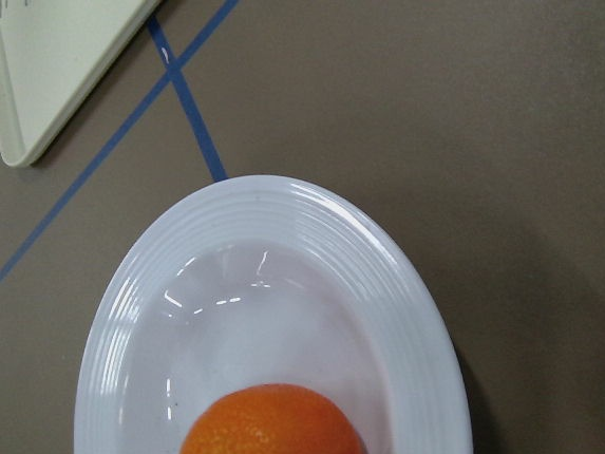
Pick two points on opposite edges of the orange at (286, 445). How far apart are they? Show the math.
Actual size ≈ 6.8 cm
Opposite edges: (183, 445), (360, 445)
Size in the image = 360 − 183 = 177 px
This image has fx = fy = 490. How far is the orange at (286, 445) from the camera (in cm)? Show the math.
Distance = focal length × actual size / size in the image = 490 × 6.8 / 177 = 18.8 cm
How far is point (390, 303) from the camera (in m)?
0.18
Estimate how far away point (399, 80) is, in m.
0.23
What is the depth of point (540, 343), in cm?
18.2
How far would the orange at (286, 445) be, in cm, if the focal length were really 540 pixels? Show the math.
Distance = focal length × actual size / size in the image = 540 × 6.8 / 177 = 20.7 cm
